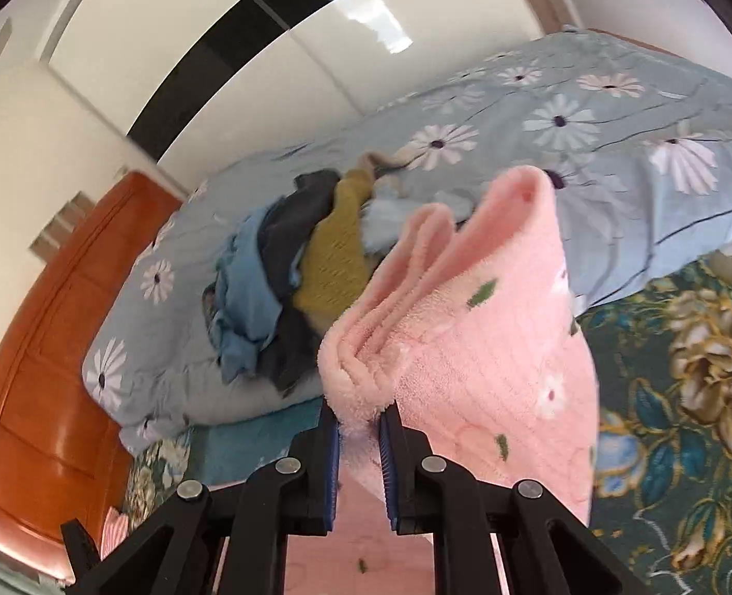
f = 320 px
In the comparison between the spot at pixel x=403, y=328 and the spot at pixel x=406, y=101, the closer to the camera is the spot at pixel x=403, y=328.
In this image, the depth of the pink trousers at x=486, y=340 is roughly 12.7 cm.
The spot at pixel x=203, y=70 appears at a camera distance of 107.5 cm.
Looking at the spot at pixel x=435, y=323 and the spot at pixel x=353, y=107, the one further back is the spot at pixel x=353, y=107.
Comparing the spot at pixel x=108, y=454 and the spot at pixel x=321, y=276, the smaller distance from the camera belongs to the spot at pixel x=321, y=276.
